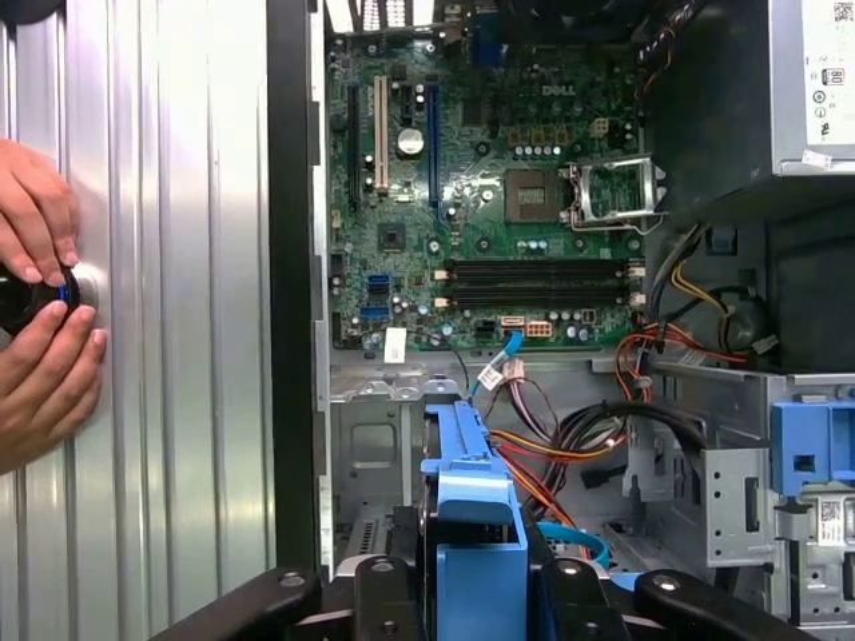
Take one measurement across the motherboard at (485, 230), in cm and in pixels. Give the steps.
Actual span ≈ 23.1 cm
Opposite edges: (484, 45), (486, 347)
Span in pixels = √((486 − 484)² + (347 − 45)²) = 302 px
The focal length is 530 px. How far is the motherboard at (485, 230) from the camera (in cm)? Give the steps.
Distance = focal length × actual span / span in pixels = 530 × 23.1 / 302 = 40.5 cm
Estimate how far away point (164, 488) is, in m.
0.423
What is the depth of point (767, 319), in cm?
41.9
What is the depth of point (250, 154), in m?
0.425
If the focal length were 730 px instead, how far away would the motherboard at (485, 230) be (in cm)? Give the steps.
Distance = focal length × actual span / span in pixels = 730 × 23.1 / 302 = 55.8 cm
